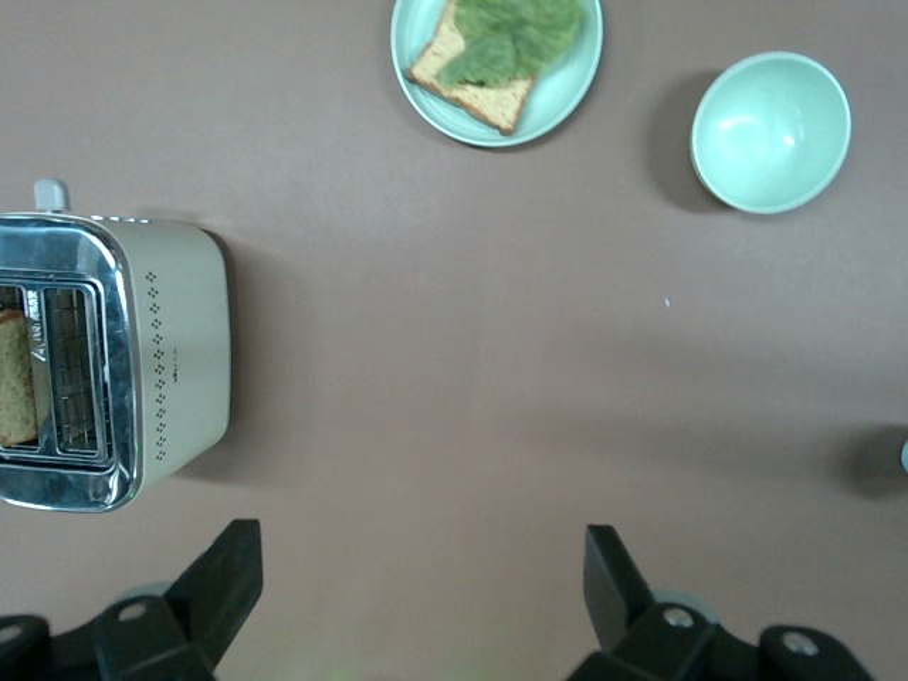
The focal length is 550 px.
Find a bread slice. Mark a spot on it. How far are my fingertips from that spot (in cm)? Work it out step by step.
Where the fingertips would meet: at (423, 554), depth: about 16.4 cm
Bread slice: at (17, 390), depth: about 44.0 cm
Ahead = object depth - fingertip depth = 44.0 - 16.4 = 27.6 cm
Right of the fingertips: about -34.6 cm
Down from the fingertips: about -2.6 cm
Straight-line distance = sqrt(ahead^2 + right^2 + down^2) = sqrt(27.6^2 + (-34.6)^2 + (-2.6)^2) = 44.3 cm
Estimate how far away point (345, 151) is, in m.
0.569
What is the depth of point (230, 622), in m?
0.132
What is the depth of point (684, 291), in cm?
56.6
